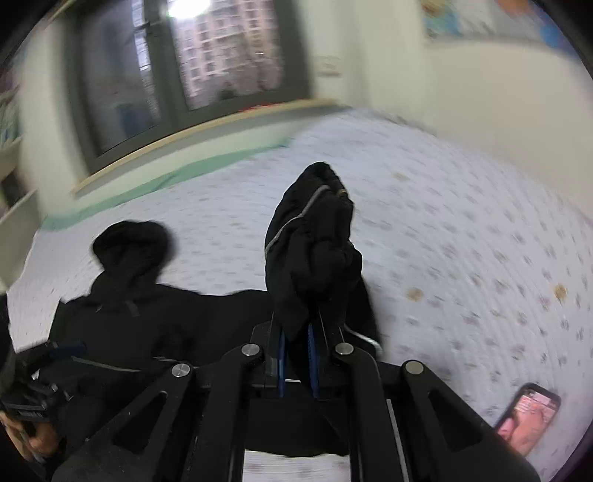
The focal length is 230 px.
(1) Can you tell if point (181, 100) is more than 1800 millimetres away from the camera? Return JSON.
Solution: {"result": false}
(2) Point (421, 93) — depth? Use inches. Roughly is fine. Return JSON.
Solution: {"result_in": 22}
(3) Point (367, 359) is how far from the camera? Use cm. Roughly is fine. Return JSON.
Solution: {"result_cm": 7}
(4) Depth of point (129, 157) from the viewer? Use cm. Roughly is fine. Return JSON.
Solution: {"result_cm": 69}
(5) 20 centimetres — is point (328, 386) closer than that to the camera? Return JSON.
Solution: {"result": true}
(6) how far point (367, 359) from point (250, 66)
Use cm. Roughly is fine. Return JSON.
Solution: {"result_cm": 110}
